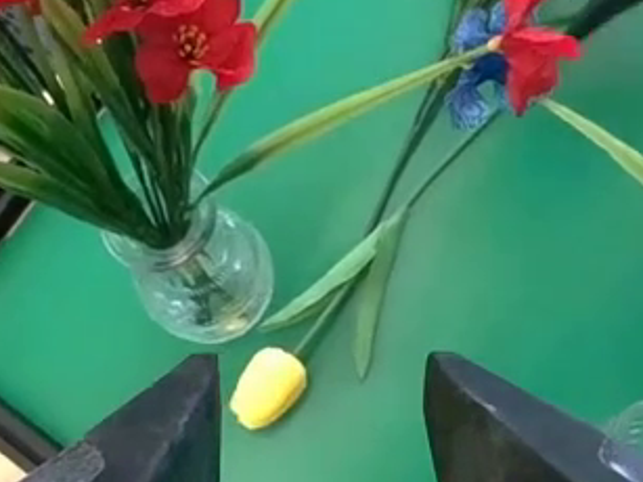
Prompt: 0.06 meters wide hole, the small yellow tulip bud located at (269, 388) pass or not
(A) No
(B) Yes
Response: B

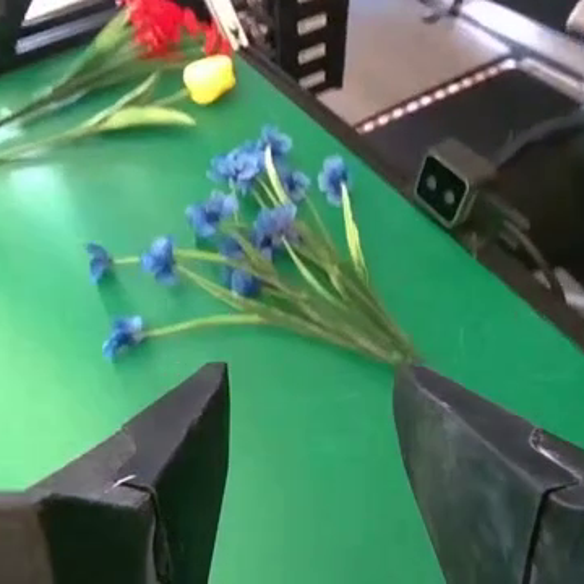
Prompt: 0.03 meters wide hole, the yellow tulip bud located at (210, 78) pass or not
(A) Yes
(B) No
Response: B

